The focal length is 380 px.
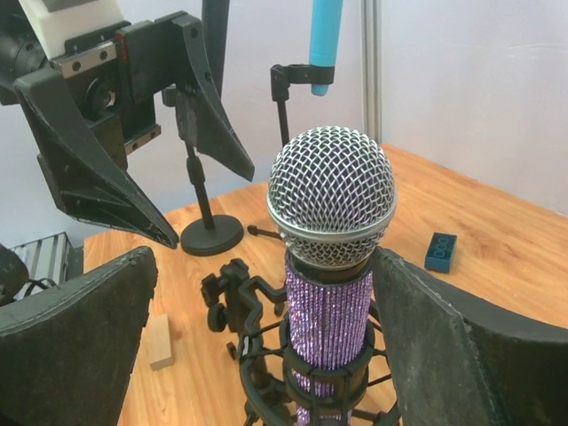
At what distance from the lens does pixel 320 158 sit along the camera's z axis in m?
0.139

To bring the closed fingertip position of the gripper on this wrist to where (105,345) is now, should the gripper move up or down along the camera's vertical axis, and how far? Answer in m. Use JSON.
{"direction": "down", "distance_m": 0.020}

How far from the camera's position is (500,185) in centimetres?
67.9

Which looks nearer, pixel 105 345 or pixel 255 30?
pixel 105 345

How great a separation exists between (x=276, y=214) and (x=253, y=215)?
1.881 feet

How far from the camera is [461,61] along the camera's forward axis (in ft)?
2.189

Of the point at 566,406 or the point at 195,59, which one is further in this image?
the point at 195,59

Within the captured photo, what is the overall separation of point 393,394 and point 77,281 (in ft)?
1.166

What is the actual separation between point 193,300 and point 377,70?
657 mm

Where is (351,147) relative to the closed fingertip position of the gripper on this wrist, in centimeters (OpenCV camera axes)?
(3.3, -4.1, -0.9)

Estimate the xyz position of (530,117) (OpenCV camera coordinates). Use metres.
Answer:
(0.381, -0.148, 0.591)

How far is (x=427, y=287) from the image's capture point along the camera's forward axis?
3.94 inches

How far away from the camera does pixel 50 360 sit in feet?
0.263

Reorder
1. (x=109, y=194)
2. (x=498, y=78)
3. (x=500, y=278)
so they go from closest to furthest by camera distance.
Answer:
(x=109, y=194) → (x=500, y=278) → (x=498, y=78)

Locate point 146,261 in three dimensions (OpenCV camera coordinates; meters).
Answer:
(-0.050, 0.018, 0.138)

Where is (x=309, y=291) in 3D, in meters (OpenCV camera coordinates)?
(0.011, 0.034, 0.164)

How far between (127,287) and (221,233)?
529 mm

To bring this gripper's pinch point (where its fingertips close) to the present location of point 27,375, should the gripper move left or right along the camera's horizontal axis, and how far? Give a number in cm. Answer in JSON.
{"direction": "left", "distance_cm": 4.1}

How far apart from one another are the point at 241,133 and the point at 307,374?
2.209 feet

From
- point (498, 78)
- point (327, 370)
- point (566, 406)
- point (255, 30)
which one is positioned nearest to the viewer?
point (566, 406)

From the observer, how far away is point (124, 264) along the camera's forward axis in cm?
12.1

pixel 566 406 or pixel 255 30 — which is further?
pixel 255 30

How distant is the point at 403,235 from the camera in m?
0.599

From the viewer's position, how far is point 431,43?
713 millimetres

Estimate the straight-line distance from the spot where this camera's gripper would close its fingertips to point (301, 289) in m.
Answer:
0.030

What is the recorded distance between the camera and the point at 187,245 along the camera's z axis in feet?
2.060

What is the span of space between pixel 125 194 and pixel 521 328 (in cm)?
21.3
